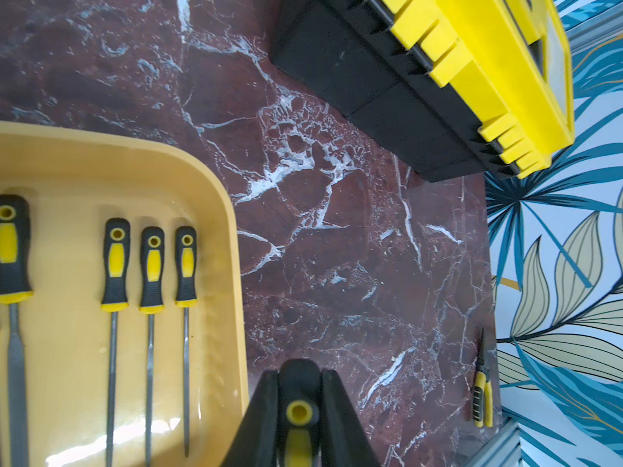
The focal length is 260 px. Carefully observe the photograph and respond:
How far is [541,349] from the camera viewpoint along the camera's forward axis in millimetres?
580

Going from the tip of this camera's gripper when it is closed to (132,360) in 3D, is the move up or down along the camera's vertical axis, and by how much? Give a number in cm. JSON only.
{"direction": "down", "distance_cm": 3.9}

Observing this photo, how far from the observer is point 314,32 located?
242 mm

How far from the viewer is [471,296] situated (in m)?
0.53

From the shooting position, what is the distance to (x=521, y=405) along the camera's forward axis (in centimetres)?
60.7

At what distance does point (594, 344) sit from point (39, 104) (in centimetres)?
84.8

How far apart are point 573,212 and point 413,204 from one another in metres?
0.37

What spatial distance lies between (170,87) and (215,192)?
0.12 metres

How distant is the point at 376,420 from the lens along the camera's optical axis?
0.35 metres

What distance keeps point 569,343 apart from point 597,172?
314mm

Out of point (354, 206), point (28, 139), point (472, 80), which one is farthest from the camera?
point (354, 206)

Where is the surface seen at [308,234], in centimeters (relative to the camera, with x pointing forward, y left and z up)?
(30.3, 0.4, -0.2)

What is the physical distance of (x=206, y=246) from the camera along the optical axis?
0.21 meters

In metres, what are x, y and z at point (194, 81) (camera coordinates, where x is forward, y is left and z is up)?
(0.237, 0.110, 0.132)

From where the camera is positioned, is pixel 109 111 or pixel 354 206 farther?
pixel 354 206

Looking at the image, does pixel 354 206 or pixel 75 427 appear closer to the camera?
pixel 75 427

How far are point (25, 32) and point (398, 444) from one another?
54.9 cm

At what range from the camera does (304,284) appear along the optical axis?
0.29 meters

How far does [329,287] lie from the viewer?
31.5 cm

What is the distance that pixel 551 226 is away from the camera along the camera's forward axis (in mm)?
571

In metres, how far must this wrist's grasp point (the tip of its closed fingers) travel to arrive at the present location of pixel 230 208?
0.12

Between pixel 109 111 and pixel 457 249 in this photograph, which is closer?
pixel 109 111

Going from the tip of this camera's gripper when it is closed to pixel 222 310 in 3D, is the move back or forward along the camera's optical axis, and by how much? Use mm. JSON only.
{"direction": "forward", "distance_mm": 98}

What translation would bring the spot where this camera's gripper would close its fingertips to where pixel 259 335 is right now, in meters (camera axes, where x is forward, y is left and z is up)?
(0.161, 0.047, -0.044)

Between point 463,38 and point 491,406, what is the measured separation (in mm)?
581

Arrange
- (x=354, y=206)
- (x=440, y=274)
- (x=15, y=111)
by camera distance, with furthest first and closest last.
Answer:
(x=440, y=274)
(x=354, y=206)
(x=15, y=111)

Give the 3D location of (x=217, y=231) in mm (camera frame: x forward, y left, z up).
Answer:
(194, 71, 1)
